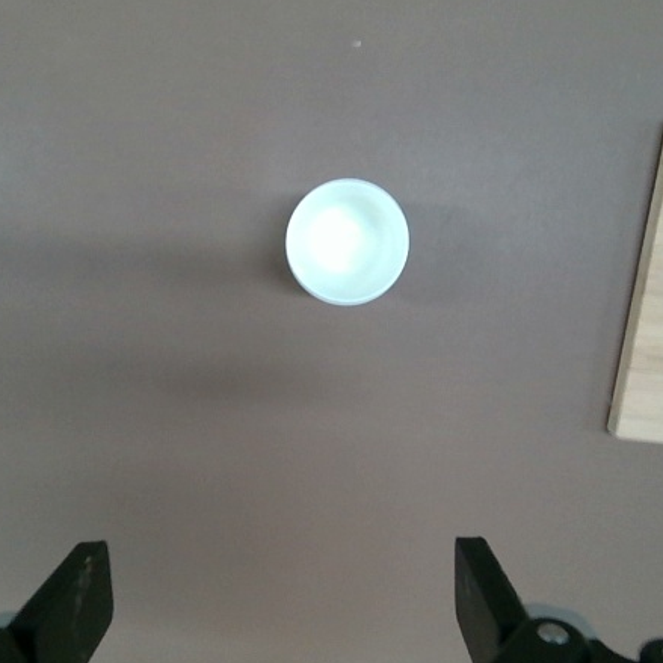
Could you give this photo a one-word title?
Roundness
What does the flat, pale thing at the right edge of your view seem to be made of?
It looks like it's made of light-coloured wood.
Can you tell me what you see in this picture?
A round, pale object like a small bowl or cup sits on a plain grey surface, with the edge of a light board at the right and two black gripper fingers at the bottom.
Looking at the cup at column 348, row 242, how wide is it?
3.0 in wide.
